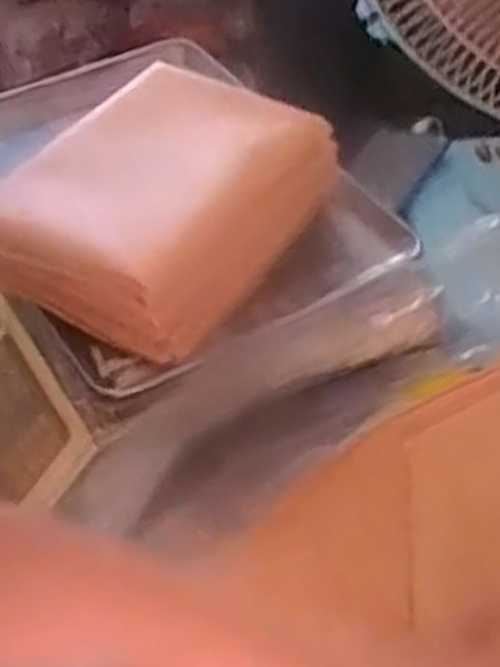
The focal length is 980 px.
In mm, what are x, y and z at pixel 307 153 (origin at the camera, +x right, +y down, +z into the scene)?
(37, -113, 626)

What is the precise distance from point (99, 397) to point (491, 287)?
276mm

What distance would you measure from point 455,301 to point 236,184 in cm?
17.1

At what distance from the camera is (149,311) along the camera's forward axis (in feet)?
1.798

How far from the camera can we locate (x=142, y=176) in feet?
2.144

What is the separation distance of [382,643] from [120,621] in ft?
0.395

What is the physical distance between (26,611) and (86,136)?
0.347 metres

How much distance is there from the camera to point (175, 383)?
0.570 meters

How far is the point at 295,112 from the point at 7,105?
25.7 cm

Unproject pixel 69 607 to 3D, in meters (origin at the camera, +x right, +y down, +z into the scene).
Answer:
(-0.075, 0.115, 0.408)

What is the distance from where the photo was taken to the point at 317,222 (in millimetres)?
644

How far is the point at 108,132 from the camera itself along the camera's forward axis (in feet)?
2.144

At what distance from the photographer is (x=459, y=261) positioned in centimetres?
64.0

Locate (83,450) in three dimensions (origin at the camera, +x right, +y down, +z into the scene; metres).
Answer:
(-0.097, 0.069, 0.579)

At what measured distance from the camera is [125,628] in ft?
1.362

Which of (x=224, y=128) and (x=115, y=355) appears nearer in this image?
(x=115, y=355)

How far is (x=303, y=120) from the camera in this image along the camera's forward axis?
0.641 metres

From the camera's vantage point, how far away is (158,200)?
0.656 m
